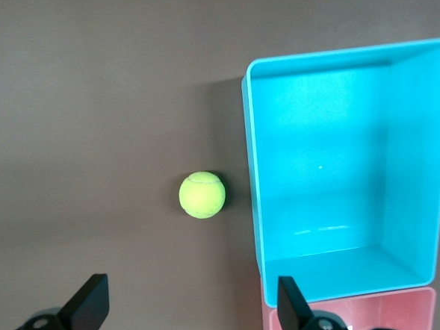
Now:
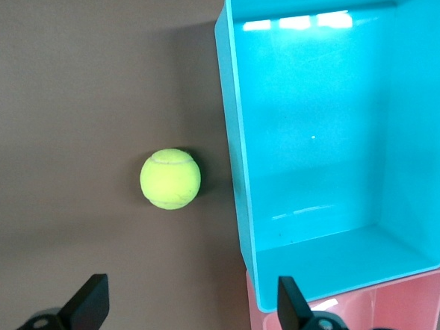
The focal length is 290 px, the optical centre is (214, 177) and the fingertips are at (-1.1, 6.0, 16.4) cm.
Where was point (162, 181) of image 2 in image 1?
[195, 196]
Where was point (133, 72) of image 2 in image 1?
[178, 113]
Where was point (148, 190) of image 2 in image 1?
[184, 202]
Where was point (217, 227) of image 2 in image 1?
[238, 237]
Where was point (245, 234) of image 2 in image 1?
[258, 244]
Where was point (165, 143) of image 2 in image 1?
[200, 167]
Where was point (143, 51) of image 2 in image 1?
[186, 98]
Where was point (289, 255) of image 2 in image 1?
[296, 266]
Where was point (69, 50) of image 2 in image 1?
[130, 95]
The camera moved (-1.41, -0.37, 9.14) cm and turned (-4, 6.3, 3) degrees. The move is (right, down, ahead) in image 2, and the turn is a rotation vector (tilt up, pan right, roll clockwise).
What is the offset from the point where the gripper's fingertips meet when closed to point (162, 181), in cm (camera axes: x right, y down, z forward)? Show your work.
Match in image 1: (195, 196)
Lens distortion: small
Without the rotation = (195, 196) rotated by (4, -6.3, -3) degrees = (163, 178)
Disparity in y = 178 − 181 = -3 px, too small to triangulate
Depth ≈ 29.4 cm
Right of the camera = (x − centre x) × depth / focal length = (162 − 214) × 29.4 / 290 = -5.3 cm
Down from the camera = (y − centre y) × depth / focal length = (181 − 177) × 29.4 / 290 = 0.4 cm
Offset = (right, down, depth) − fingertips = (-5.3, 0.4, 29.4) − (-1.1, 6.0, 16.4) = (-4.2, -5.6, 13.0) cm
Between the fingers? no
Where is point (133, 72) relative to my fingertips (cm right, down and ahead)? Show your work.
Match in image 1: (178, 113)
Lens distortion: small
Without the rotation = (178, 113) rotated by (4, -6.3, -3) degrees = (140, 93)
Disparity in y = 93 − 72 = 21 px
Pixels from centre = 93 − 177 = -84 px
Depth = (focal length × move down − pixels from centre × move ahead) / disparity = (290 × (-0.37) − (-84) × 9.14) / 21 = (-107.3 − (-767.76)) / 21 = 660.46 / 21 = 31.5 cm
Right of the camera = (x − centre x) × depth / focal length = (133 − 214) × 31.5 / 290 = -8.8 cm
Down from the camera = (y − centre y) × depth / focal length = (72 − 177) × 31.5 / 290 = -11.4 cm
Offset = (right, down, depth) − fingertips = (-8.8, -11.4, 31.5) − (-1.1, 6.0, 16.4) = (-7.7, -17.4, 15.1) cm
Between the fingers? no
